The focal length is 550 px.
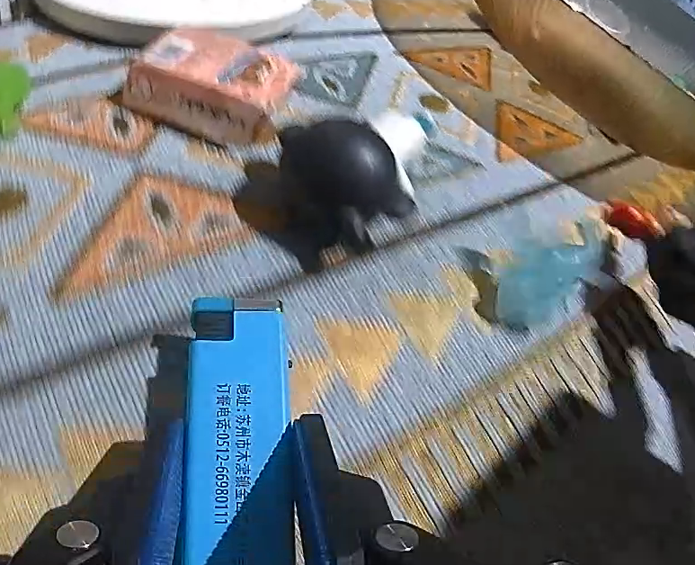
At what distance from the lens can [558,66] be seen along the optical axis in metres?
0.256

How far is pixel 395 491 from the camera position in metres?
0.140

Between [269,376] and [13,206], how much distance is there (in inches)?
4.11

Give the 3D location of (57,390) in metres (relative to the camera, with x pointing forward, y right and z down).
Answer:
(0.125, -0.073, 0.028)

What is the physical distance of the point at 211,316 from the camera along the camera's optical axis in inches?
5.11

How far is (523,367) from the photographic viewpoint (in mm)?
179

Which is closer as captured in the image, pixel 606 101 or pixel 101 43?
pixel 101 43

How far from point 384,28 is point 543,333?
0.200m

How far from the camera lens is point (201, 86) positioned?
0.184m

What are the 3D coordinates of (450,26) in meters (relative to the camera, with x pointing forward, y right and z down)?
(0.329, 0.073, -0.164)

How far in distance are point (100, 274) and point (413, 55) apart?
0.214 meters

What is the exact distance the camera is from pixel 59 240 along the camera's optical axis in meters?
0.151

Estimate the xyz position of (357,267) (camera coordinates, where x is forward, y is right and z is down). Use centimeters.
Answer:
(18.1, 0.3, -0.5)

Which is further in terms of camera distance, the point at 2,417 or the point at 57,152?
the point at 57,152

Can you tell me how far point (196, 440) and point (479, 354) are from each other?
10.1cm

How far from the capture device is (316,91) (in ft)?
0.773

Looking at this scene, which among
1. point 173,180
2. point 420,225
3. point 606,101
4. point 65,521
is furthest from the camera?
point 606,101

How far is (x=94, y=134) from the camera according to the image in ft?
0.594

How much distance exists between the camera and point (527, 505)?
0.150m

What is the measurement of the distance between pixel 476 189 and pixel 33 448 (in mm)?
190

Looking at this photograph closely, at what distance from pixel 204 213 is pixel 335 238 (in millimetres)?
44

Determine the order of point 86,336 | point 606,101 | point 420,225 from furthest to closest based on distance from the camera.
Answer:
point 606,101, point 420,225, point 86,336

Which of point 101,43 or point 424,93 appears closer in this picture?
point 101,43
